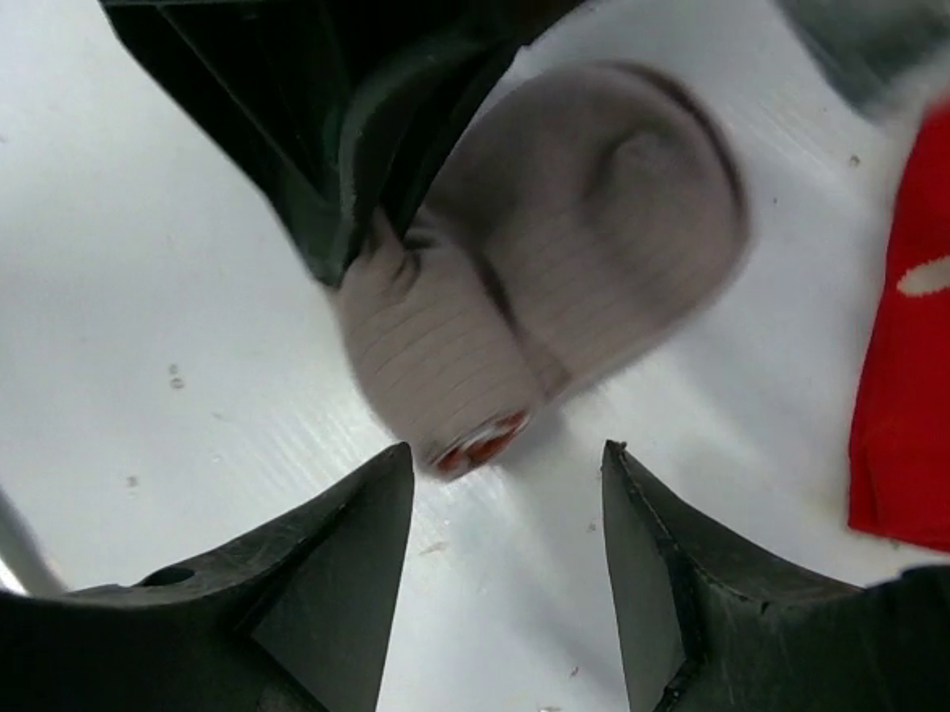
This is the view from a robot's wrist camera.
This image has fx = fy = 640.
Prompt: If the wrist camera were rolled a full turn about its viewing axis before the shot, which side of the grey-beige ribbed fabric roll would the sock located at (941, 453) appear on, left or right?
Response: right

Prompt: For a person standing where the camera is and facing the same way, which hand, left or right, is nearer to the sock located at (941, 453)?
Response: right

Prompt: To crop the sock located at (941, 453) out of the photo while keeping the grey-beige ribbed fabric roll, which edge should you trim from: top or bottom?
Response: bottom

